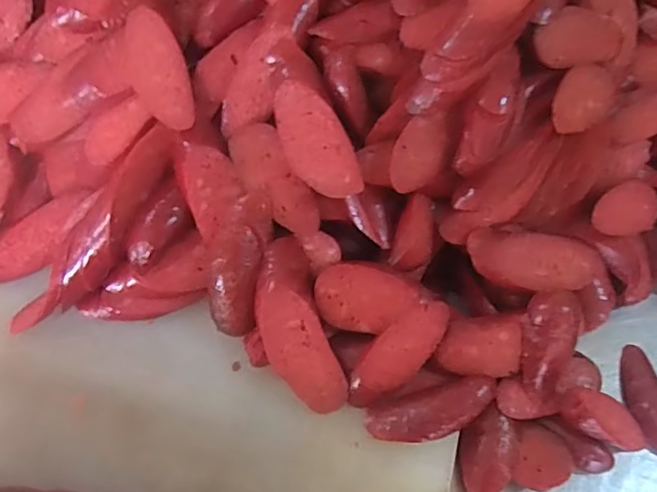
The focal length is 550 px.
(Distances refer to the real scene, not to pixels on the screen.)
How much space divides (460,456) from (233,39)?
309 millimetres

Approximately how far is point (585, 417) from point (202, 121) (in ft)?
1.000

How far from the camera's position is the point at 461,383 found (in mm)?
337

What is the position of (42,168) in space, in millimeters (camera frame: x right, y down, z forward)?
(-204, -55, 389)

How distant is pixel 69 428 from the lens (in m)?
0.340

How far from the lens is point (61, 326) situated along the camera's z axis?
0.369 m

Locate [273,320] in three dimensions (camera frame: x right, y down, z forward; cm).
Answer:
(-3.4, 4.6, 33.9)

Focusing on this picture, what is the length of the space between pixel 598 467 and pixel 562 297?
112mm

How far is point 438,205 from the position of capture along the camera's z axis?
373 millimetres

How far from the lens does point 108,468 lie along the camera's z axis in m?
0.330

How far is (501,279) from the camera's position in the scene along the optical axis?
35.2 centimetres

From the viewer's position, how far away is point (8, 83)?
382 millimetres

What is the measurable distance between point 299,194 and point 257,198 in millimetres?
28

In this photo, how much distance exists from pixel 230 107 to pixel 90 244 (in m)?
0.128

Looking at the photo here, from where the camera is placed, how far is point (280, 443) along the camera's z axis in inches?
13.39

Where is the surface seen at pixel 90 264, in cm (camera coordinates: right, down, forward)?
(-15.8, 1.2, 36.1)

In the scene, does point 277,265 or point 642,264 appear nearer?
point 277,265

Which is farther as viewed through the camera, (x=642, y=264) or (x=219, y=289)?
(x=642, y=264)

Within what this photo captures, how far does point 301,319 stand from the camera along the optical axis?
1.114 feet

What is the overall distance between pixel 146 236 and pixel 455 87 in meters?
0.214
